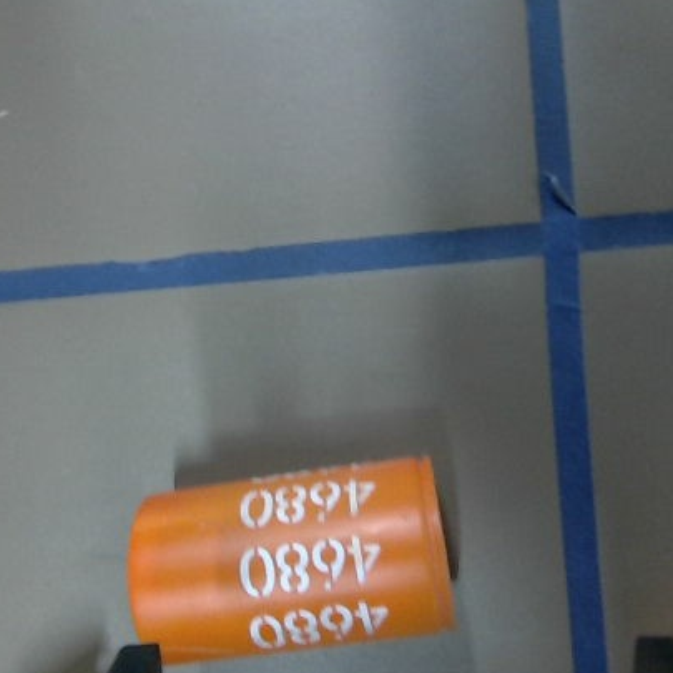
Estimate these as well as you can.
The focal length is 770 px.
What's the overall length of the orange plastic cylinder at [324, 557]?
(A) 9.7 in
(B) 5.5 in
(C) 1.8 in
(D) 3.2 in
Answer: (D)
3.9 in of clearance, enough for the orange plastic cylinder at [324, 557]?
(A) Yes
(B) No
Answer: (A)
